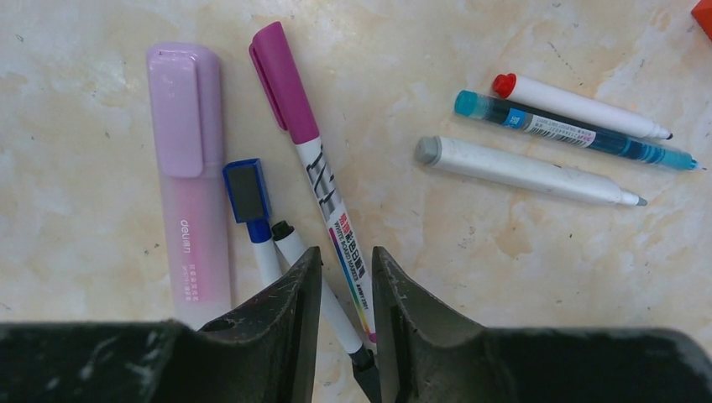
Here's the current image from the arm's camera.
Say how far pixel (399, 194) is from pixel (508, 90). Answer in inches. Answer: 2 in or so.
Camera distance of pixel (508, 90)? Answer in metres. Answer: The camera is 0.14 m from pixel (508, 90).
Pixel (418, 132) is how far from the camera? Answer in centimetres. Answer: The camera is 15 cm from pixel (418, 132).
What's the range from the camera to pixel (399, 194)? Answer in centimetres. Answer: Around 16 cm.
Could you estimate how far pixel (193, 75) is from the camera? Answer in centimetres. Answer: It's 12 cm away.
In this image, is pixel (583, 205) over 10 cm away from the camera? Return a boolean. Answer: True
